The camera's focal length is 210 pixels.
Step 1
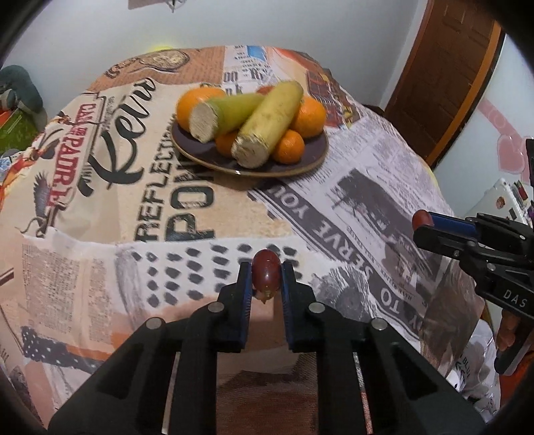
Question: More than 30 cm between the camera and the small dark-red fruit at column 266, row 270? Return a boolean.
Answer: false

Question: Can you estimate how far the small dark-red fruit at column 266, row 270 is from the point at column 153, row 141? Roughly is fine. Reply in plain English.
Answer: The distance separating the point at column 153, row 141 and the small dark-red fruit at column 266, row 270 is roughly 21 cm.

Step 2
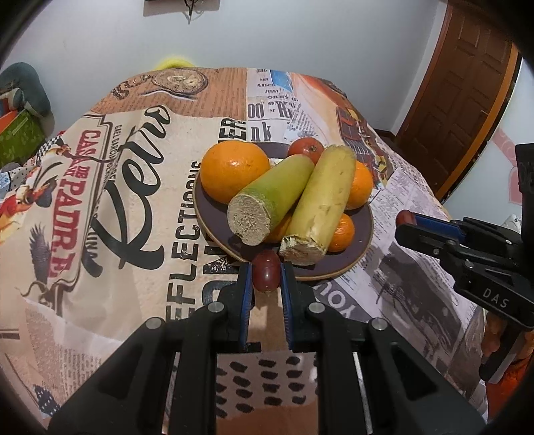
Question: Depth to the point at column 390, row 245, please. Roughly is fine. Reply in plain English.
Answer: In camera coordinates, the point at column 390, row 245 has a depth of 21 cm.

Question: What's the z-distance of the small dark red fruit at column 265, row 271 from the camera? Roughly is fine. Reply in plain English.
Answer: Seen from the camera, the small dark red fruit at column 265, row 271 lies at a depth of 12 cm.

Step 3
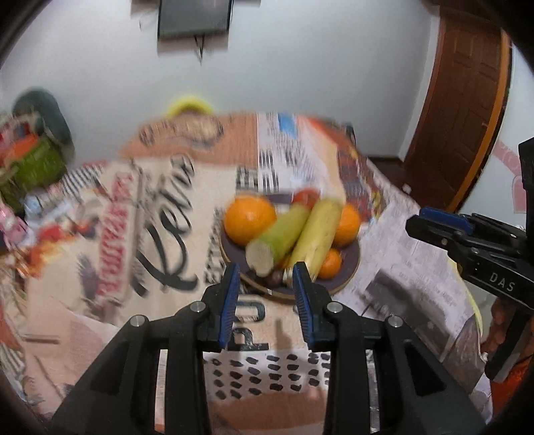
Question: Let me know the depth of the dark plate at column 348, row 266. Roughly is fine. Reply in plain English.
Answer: Along the camera's viewing axis, the dark plate at column 348, row 266 is 24 cm out.

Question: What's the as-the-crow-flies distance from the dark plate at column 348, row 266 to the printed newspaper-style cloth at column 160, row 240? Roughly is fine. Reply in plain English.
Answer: distance from the dark plate at column 348, row 266 to the printed newspaper-style cloth at column 160, row 240 is roughly 25 cm

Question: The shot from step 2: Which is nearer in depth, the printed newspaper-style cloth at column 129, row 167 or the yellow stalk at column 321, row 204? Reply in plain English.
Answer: Between the printed newspaper-style cloth at column 129, row 167 and the yellow stalk at column 321, row 204, the lens is nearest to the yellow stalk.

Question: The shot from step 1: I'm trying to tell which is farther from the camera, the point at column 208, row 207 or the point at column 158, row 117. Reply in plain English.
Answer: Comparing how far the point at column 208, row 207 and the point at column 158, row 117 are from the camera, the farther is the point at column 158, row 117.

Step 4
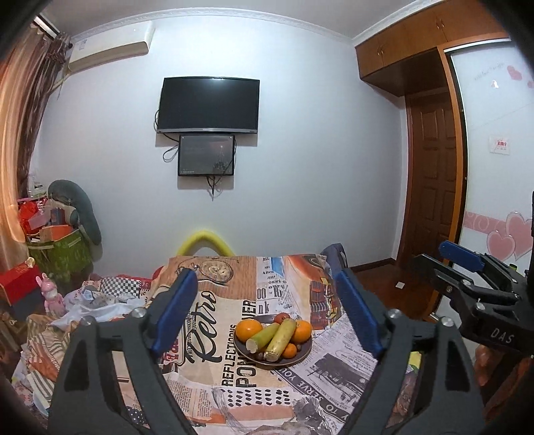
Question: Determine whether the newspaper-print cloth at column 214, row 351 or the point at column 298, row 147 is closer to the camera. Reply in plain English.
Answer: The newspaper-print cloth at column 214, row 351 and the point at column 298, row 147 differ in depth, and the closer of them is the newspaper-print cloth at column 214, row 351.

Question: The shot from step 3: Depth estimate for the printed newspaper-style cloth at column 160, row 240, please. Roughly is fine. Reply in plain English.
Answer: The estimated depth of the printed newspaper-style cloth at column 160, row 240 from the camera is 25 cm.

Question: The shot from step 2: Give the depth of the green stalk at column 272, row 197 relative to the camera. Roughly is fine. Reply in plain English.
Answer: The green stalk at column 272, row 197 has a depth from the camera of 13 cm.

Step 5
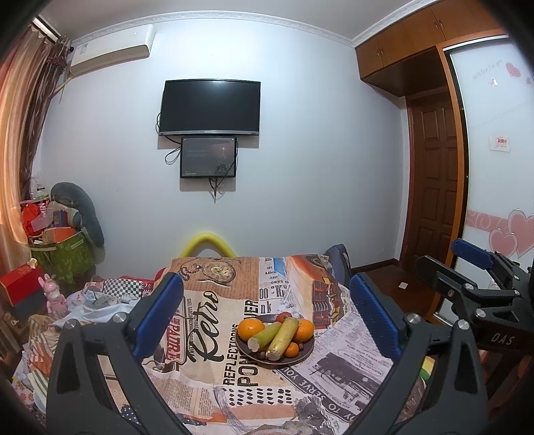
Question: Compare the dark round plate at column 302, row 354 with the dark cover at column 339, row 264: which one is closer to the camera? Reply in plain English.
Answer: The dark round plate at column 302, row 354 and the dark cover at column 339, row 264 differ in depth, and the closer of them is the dark round plate.

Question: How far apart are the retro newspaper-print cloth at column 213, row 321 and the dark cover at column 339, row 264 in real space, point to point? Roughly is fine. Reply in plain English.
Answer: As the crow flies, the retro newspaper-print cloth at column 213, row 321 to the dark cover at column 339, row 264 is 131 cm.

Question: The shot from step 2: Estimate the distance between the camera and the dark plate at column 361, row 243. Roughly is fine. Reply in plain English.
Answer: Relative to the camera, the dark plate at column 361, row 243 sits at a depth of 19 cm.

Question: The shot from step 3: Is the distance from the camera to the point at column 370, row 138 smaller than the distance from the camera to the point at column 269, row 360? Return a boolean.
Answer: false

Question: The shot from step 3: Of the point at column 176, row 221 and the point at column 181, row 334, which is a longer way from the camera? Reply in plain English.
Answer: Between the point at column 181, row 334 and the point at column 176, row 221, the one that lies farther from the camera is the point at column 176, row 221.

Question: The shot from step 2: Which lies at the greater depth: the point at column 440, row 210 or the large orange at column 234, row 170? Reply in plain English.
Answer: Between the point at column 440, row 210 and the large orange at column 234, row 170, the more distant from the lens is the point at column 440, row 210.

